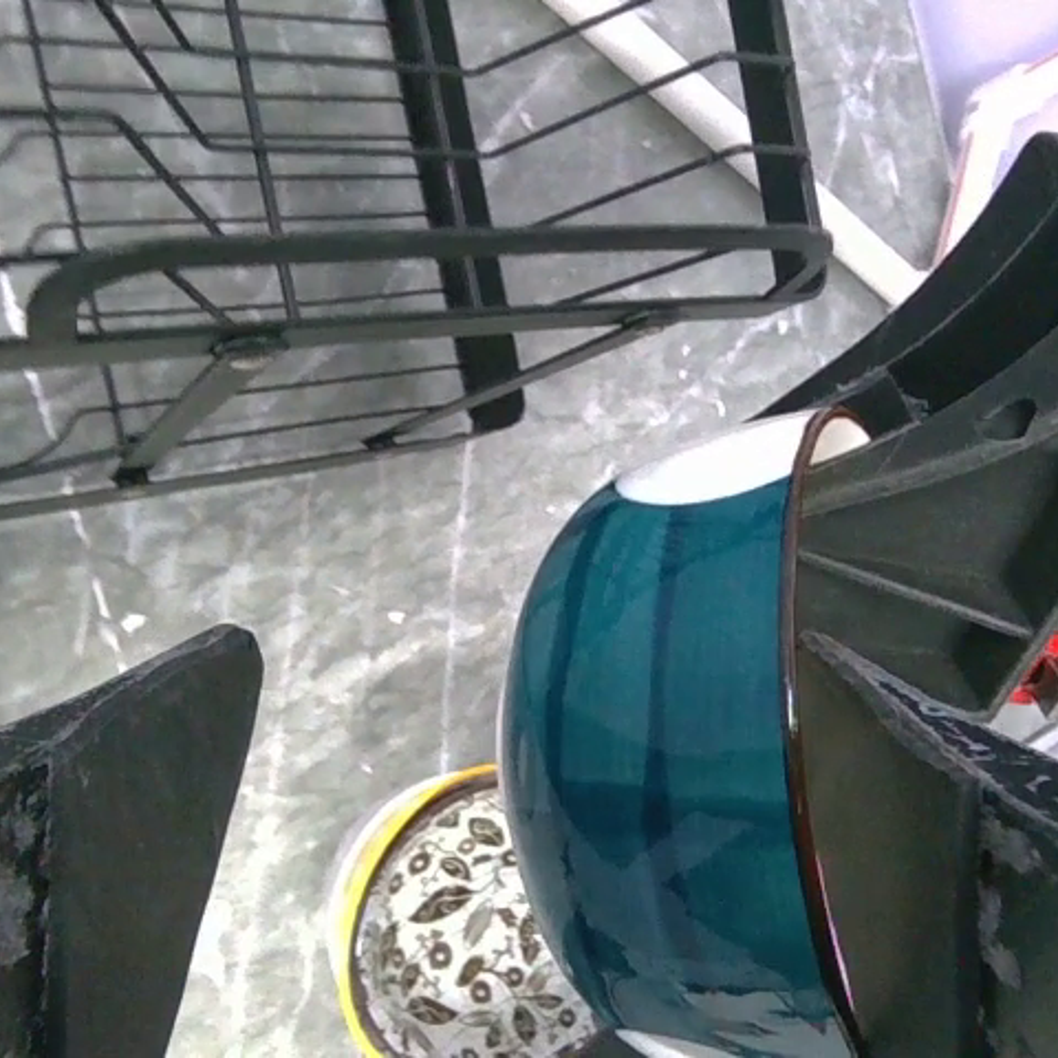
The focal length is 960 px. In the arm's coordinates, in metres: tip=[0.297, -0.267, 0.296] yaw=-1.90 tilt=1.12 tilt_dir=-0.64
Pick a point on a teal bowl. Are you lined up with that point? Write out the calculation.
Teal bowl: pixel (660, 781)
Where the gripper would land, going straight down: (518, 646)
Gap right in the picture: about 0.004 m
Gap up in the picture: about -0.018 m
Picture right, in the arm's axes = (cos(yaw), sin(yaw)) = (cos(-1.90), sin(-1.90)) = (-0.323, -0.946)
Picture up, in the arm's axes = (-sin(yaw), cos(yaw)) = (0.946, -0.323)
Move = gap right * picture right + gap up * picture up = 0.004 * (-0.323, -0.946) + (-0.018) * (0.946, -0.323) = (-0.018, 0.002) m
New position = tip + move = (0.297, -0.267) + (-0.018, 0.002) = (0.279, -0.265) m
Length of the move = sqrt((-0.018)^2 + 0.002^2) = 0.018 m
Lined up (within 0.02 m)? 0.018 < 0.02, so yes
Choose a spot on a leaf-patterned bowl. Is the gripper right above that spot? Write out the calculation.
Leaf-patterned bowl: pixel (452, 981)
Where the gripper would land, going straight down: (518, 646)
Gap right in the picture: about 0.110 m (as if seen from straight overhead; perspective puts the point's pixel left of the landing spot)
Gap up in the picture: about -0.131 m
Picture right, in the arm's axes = (cos(yaw), sin(yaw)) = (cos(-1.90), sin(-1.90)) = (-0.323, -0.946)
Picture up, in the arm's axes = (-sin(yaw), cos(yaw)) = (0.946, -0.323)
Move = gap right * picture right + gap up * picture up = 0.110 * (-0.323, -0.946) + (-0.131) * (0.946, -0.323) = (-0.159, -0.062) m
New position = tip + move = (0.297, -0.267) + (-0.159, -0.062) = (0.138, -0.329) m
Length of the move = sqrt((-0.159)^2 + (-0.062)^2) = 0.171 m
Lined up (within 0.02 m)? 0.171 >= 0.02, so no
